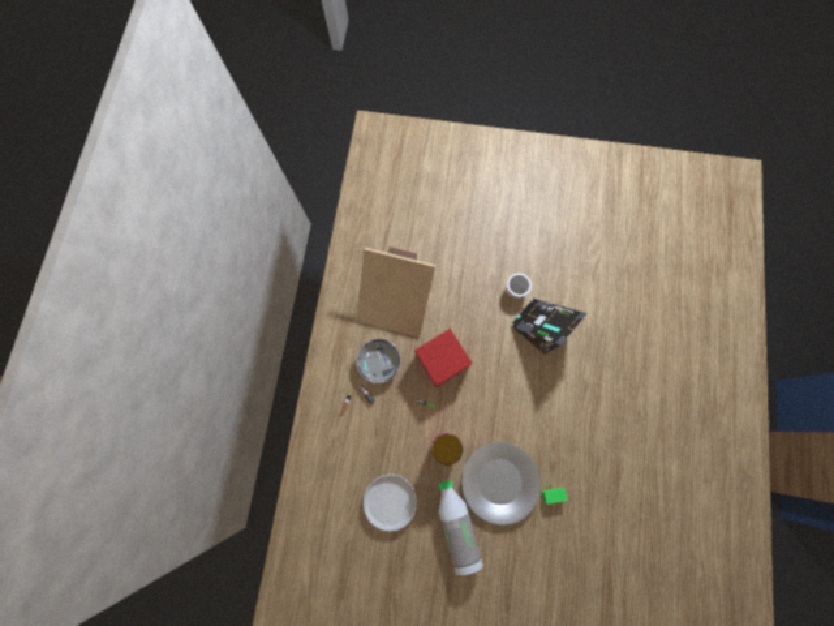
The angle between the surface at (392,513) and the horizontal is 0 deg.
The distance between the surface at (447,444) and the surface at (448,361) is 18.3 centimeters.
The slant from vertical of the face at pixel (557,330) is 38 deg.
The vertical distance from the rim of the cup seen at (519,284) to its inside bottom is 4.7 centimeters.
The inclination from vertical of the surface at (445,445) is 89 deg.
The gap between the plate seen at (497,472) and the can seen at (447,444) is 2.7 centimeters.
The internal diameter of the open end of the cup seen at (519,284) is 5.0 centimeters.
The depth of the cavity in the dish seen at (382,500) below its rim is 1.7 centimeters.
